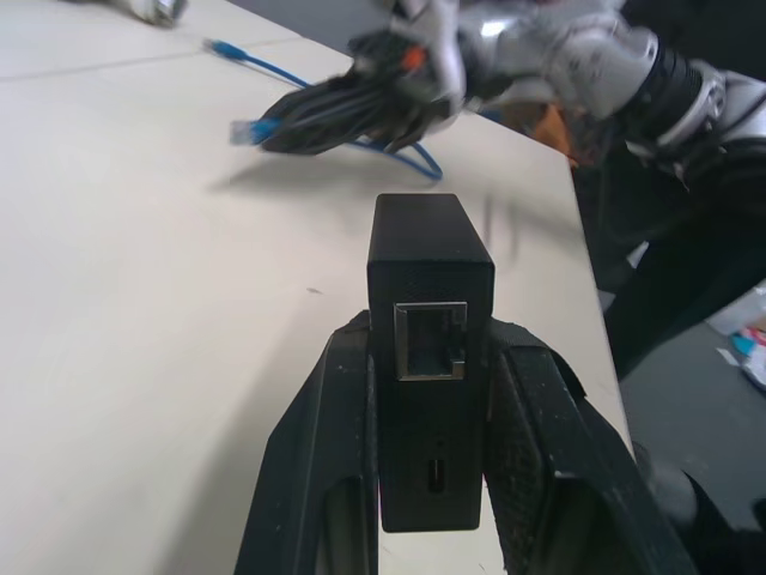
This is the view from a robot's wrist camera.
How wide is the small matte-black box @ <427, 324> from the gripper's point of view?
Around 18 millimetres across.
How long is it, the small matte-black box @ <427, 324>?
Approximately 73 millimetres.
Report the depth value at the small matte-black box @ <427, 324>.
It's about 76 millimetres away.
